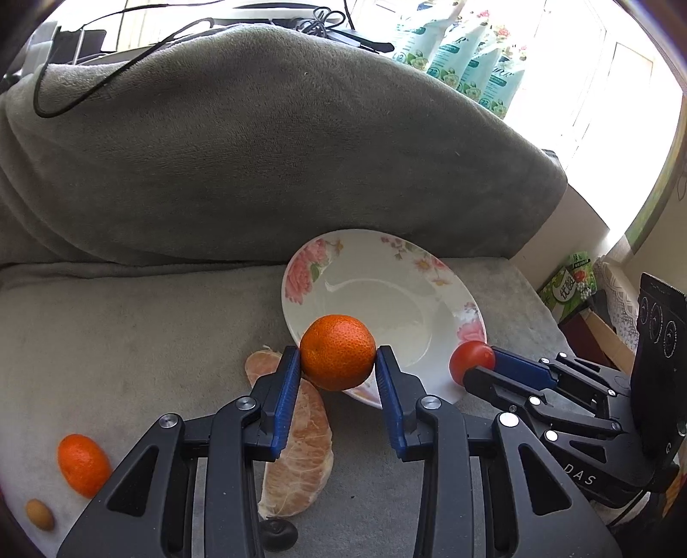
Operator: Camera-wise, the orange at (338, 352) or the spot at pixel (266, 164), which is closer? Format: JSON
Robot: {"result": "orange at (338, 352)"}
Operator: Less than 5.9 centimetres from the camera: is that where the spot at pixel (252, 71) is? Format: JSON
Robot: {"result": false}
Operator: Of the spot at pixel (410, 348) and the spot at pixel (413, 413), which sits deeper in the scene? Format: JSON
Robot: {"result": "spot at pixel (410, 348)"}
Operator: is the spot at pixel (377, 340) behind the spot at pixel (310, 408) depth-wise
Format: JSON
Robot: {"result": true}
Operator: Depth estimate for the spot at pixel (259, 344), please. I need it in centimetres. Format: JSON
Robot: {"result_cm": 18.1}
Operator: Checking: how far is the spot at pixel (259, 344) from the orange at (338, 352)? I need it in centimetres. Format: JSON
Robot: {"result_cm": 9.4}
